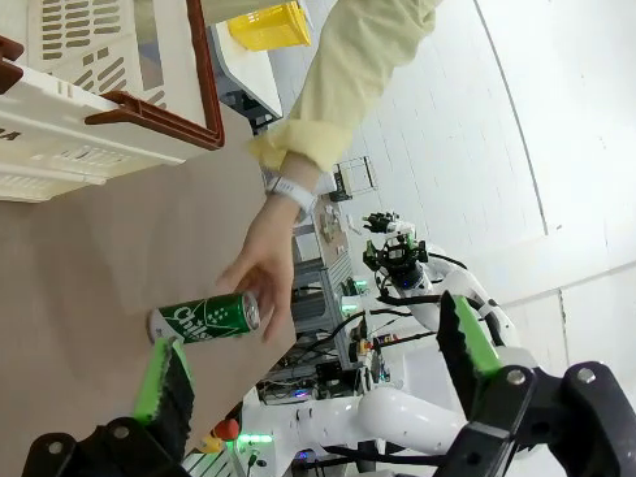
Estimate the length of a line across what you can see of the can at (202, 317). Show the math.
Real span ~ 5.0 cm
Endpoints: (199, 300), (207, 340)
Apparent span = sqrt((207 - 199)**2 + (340 - 300)**2) = 41 px
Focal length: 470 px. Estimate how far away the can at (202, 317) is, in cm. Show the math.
Distance from the camera = focal length * real span / apparent span = 470 * 5.0 / 41 = 57.3 cm
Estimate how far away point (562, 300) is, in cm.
375.4
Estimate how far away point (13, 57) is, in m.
0.163
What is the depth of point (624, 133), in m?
3.580
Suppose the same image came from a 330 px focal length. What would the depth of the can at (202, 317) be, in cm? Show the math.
Distance from the camera = focal length * real span / apparent span = 330 * 5.0 / 41 = 40.2 cm
